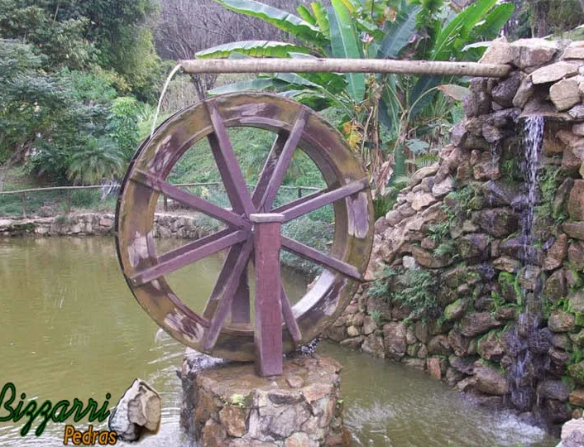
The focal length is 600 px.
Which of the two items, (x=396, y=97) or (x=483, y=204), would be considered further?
(x=396, y=97)

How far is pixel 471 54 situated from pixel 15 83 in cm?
1024

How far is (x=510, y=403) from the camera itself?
16.0ft

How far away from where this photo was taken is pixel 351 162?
15.2 feet

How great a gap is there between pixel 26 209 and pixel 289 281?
7753mm

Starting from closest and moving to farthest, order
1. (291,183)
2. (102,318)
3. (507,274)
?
(507,274) < (102,318) < (291,183)

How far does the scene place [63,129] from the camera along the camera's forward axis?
47.7 ft

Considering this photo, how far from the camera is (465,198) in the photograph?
5.42 metres

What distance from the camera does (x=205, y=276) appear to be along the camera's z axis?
9.33 meters

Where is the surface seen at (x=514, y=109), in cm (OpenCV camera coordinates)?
(186, -95, 495)

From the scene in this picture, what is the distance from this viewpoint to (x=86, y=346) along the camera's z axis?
6.32 m

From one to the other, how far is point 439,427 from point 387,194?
11.2 feet

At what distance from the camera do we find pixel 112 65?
1867 cm

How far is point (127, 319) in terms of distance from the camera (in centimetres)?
722

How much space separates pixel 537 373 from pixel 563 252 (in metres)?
1.00

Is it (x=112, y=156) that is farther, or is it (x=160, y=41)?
(x=160, y=41)

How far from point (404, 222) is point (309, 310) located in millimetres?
1904

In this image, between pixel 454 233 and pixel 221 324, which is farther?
pixel 454 233

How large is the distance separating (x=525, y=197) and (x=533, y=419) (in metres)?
1.78

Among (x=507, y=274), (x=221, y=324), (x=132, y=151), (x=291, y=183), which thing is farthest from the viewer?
(x=132, y=151)

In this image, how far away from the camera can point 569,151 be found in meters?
4.51

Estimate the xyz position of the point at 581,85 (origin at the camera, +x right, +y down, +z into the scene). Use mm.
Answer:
(2109, -1005, 4340)

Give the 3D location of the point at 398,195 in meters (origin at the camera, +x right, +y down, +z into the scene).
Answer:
(1.16, -0.30, 6.48)
